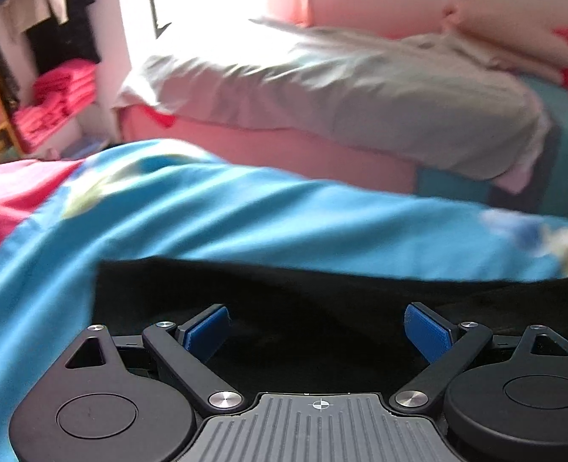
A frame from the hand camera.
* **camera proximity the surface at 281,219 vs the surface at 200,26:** The surface at 281,219
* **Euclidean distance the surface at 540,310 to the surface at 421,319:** 18.6 centimetres
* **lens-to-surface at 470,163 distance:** 62.8 centimetres
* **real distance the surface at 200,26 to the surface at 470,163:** 95.1 centimetres
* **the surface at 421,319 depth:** 12.1 centimetres
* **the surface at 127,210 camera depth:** 31.9 centimetres
